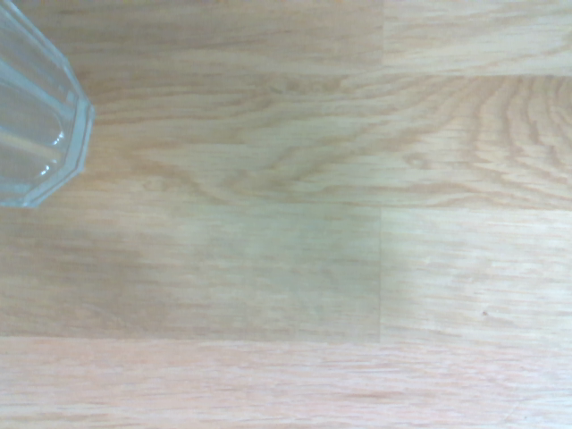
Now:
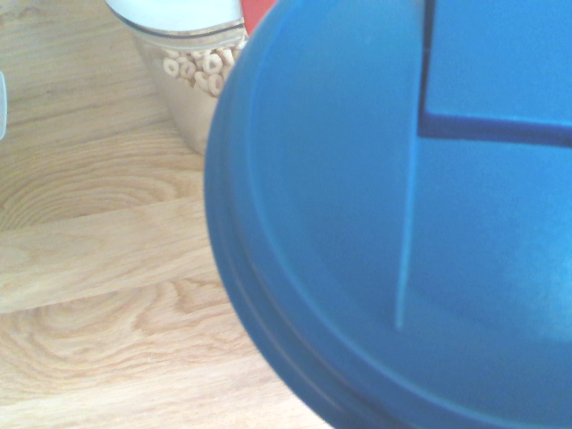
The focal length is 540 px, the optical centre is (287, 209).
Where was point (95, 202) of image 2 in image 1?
out of view
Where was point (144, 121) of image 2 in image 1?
out of view
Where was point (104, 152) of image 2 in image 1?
out of view
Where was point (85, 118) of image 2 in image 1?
out of view
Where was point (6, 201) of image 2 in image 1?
out of view
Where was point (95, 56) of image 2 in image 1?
out of view
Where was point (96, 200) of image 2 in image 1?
out of view
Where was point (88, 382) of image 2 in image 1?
out of view
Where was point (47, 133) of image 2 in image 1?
out of view
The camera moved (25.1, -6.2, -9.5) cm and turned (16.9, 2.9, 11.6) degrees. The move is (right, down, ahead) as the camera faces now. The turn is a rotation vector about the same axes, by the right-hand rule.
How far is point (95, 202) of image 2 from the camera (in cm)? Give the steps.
Same point in image 1: out of view, so can't triangulate
Estimated depth ≈ 31.8 cm
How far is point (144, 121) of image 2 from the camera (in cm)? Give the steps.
Same point in image 1: out of view, so can't triangulate
Estimated depth ≈ 33.5 cm
